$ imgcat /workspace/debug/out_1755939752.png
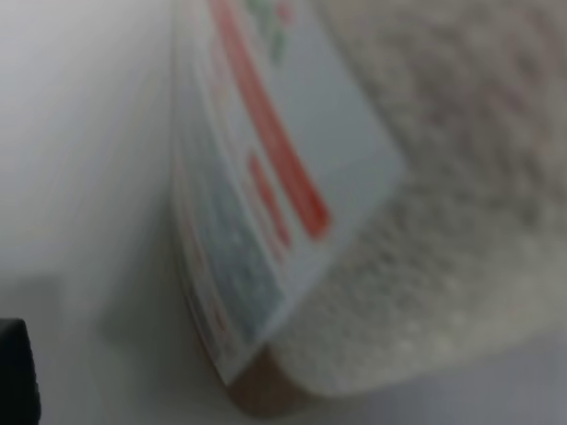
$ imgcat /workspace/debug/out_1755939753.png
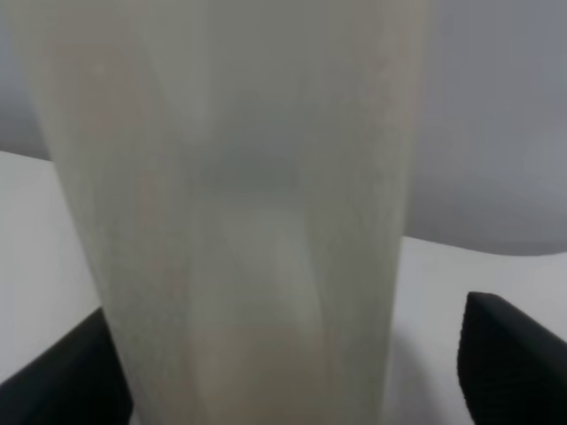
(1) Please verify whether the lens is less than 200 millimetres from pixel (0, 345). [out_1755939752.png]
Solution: Yes
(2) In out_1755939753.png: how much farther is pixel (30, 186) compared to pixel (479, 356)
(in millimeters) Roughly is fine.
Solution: 103 millimetres
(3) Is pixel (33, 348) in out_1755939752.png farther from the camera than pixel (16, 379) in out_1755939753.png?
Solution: Yes
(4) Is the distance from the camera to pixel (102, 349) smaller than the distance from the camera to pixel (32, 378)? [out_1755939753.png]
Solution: No
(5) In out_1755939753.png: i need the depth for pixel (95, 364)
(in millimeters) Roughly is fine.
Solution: 112 millimetres
